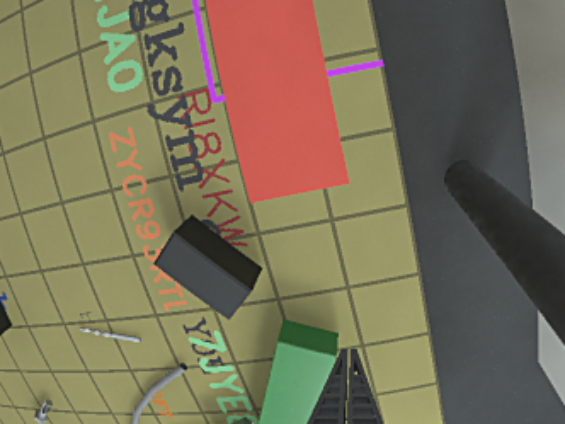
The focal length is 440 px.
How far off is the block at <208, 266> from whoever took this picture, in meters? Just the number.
0.251

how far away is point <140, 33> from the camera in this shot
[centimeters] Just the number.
25.1

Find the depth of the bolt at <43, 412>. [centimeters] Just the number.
36.3

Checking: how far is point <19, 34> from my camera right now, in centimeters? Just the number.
26.4

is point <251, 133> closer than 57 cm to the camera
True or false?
True

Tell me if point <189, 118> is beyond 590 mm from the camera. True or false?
False

